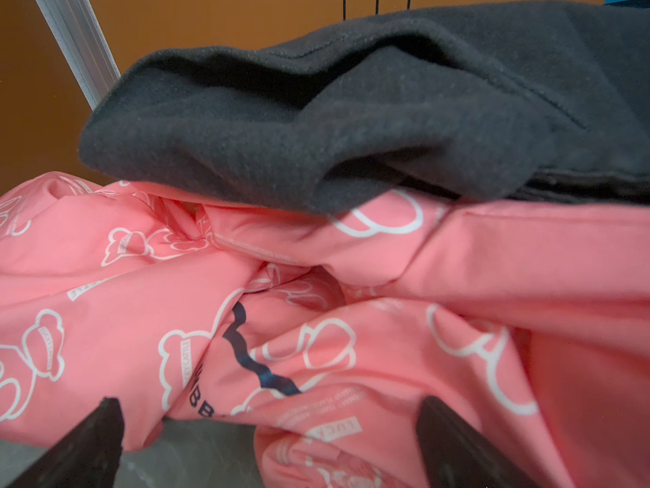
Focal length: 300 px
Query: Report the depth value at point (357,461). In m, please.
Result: 0.105
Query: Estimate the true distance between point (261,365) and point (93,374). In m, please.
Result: 0.082
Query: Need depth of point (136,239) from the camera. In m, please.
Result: 0.170
